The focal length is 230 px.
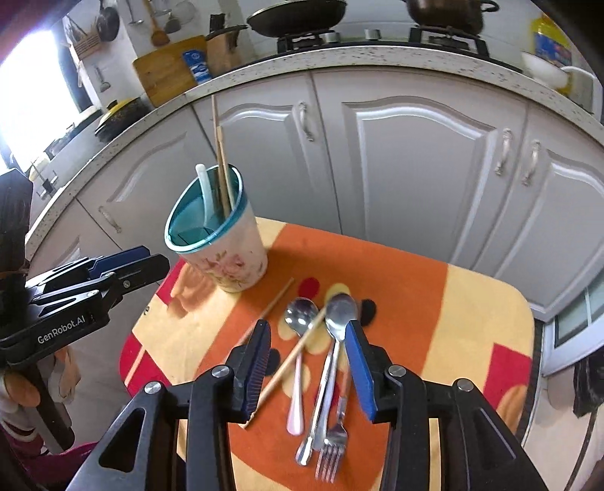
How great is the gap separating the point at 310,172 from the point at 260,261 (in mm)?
405

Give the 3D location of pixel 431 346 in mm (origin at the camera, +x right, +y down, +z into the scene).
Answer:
(144, 88, 224)

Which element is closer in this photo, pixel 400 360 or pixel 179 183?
pixel 400 360

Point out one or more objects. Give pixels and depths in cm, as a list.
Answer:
- small table (472, 302): 23.6 cm
- holder cup (223, 242): 24.0 cm

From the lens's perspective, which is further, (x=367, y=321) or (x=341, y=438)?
(x=367, y=321)

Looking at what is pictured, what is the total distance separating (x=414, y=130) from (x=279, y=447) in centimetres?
56.2

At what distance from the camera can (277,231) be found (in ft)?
1.254

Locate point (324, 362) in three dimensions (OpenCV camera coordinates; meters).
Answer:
(0.023, 0.105, 0.245)

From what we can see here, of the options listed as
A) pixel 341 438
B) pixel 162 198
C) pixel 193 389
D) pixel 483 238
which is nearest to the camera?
pixel 193 389

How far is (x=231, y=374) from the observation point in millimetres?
72

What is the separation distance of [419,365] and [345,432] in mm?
106

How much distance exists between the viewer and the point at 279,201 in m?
0.802

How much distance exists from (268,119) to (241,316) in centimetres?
50.4

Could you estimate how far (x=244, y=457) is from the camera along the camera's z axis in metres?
0.190

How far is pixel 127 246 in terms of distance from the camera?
559mm

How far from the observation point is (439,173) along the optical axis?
0.418m

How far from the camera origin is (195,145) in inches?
25.66

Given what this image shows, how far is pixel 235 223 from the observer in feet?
0.792
